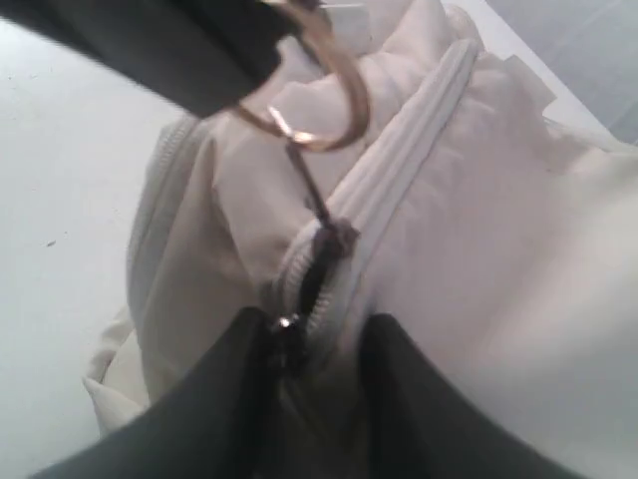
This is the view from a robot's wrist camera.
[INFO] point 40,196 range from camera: 305 millimeters
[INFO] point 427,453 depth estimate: 65 millimeters
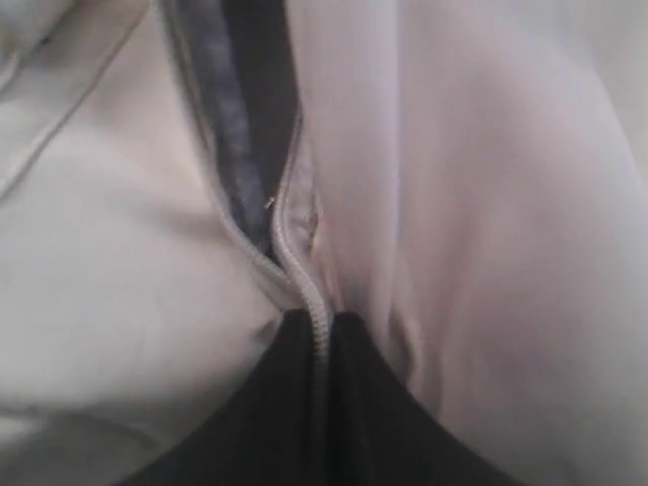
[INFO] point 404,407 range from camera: 80 millimeters
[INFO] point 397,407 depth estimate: 79 millimeters
